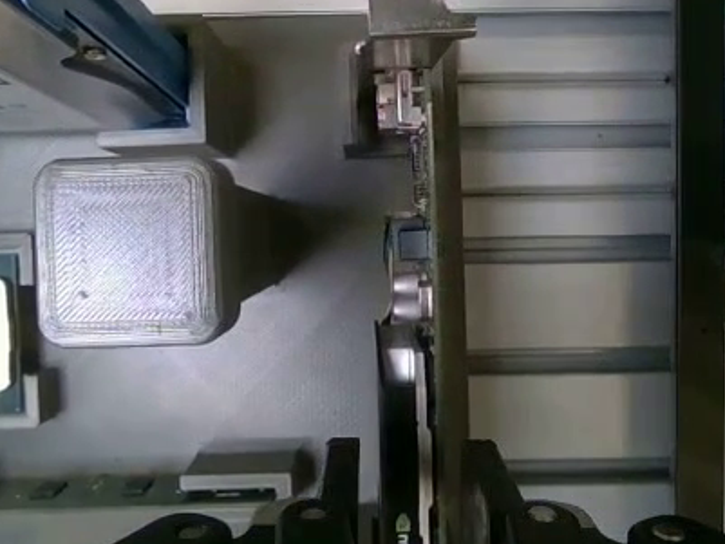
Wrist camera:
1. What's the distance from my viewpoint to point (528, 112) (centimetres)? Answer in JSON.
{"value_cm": 24.5}
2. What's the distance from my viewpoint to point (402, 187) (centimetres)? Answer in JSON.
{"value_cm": 24.2}
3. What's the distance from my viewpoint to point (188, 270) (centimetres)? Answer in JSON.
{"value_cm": 10.7}
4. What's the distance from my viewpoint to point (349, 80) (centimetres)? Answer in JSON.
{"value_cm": 23.9}
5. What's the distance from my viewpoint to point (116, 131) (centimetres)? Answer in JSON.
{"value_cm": 20.7}
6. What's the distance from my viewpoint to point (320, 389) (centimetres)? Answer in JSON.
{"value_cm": 24.6}
